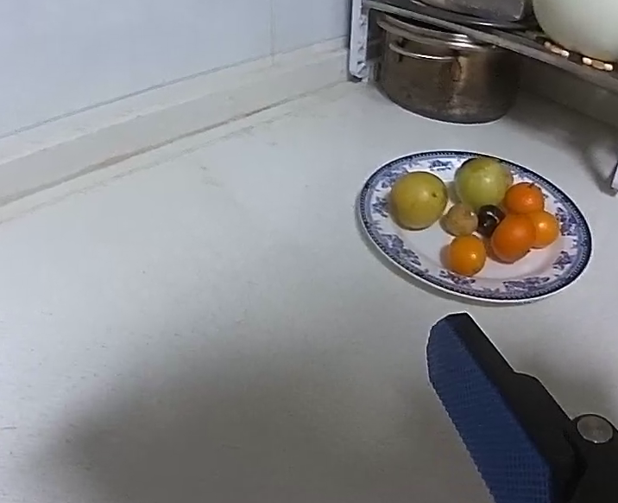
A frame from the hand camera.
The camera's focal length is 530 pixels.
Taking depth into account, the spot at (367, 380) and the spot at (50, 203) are 13.0 in apart.
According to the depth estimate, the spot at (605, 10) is 16.7 in from the camera.
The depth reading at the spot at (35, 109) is 17.3 in.
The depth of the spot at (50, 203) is 17.9 in.
